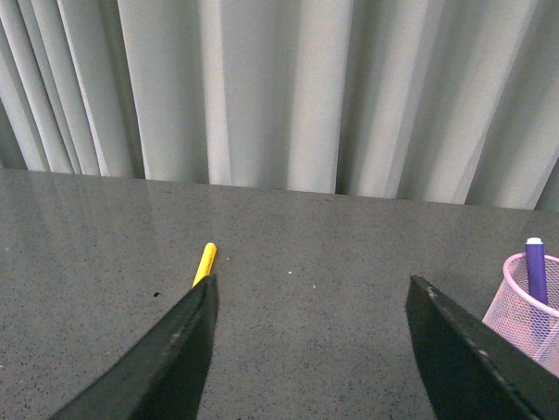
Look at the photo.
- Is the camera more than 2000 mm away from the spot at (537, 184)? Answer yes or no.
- No
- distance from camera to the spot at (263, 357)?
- Around 370 mm
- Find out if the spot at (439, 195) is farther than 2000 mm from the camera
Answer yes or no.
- No
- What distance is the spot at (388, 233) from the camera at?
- Around 580 mm
